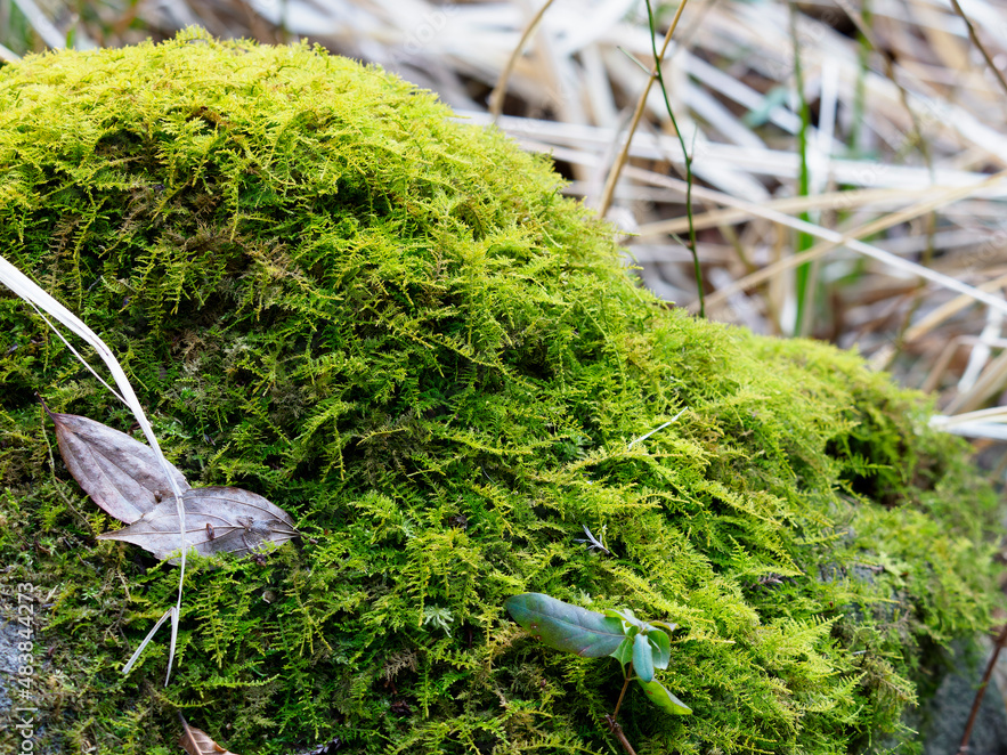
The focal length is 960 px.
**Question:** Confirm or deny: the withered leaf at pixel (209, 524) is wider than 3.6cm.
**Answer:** no

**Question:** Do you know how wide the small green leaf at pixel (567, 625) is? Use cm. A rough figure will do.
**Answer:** 1cm

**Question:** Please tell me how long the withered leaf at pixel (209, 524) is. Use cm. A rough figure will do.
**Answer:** 4cm

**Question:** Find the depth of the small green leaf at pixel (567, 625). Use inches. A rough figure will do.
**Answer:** 8in

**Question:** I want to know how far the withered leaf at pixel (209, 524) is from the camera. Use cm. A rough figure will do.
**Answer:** 22cm

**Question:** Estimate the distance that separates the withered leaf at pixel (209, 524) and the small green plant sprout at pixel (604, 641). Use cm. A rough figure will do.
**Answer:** 9cm

